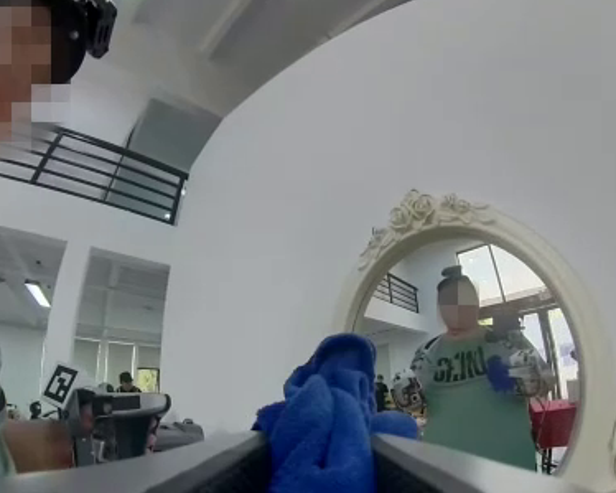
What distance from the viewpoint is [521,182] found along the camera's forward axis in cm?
40.1

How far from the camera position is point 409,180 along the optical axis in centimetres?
59.7

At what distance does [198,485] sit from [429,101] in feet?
2.763

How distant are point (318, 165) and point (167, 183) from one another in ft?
8.708

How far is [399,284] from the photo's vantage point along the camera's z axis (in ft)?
1.755

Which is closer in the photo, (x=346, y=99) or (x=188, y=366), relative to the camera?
(x=346, y=99)

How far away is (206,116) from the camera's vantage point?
3692 millimetres

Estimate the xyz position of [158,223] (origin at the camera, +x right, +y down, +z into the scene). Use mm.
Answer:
(-1508, -289, 2392)

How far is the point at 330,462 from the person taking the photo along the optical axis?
0.068 meters

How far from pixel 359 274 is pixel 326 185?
0.379 meters

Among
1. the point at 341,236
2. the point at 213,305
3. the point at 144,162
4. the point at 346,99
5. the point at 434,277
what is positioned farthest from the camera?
the point at 144,162

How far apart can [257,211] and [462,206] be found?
2.878ft

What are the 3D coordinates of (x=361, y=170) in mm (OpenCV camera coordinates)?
(153, -224, 731)

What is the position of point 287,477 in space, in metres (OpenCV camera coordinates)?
(-0.008, 0.082, 0.065)

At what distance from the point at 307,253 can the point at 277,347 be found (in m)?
0.316

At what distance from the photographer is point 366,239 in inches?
24.87

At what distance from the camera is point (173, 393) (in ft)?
4.579

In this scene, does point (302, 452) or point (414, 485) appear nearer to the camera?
point (414, 485)

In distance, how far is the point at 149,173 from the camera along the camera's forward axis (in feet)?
9.220

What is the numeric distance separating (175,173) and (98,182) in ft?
3.005

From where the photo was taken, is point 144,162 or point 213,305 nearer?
point 213,305

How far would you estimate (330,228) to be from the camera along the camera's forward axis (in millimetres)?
746

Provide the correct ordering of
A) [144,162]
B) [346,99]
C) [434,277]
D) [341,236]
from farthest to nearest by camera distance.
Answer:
1. [144,162]
2. [346,99]
3. [341,236]
4. [434,277]
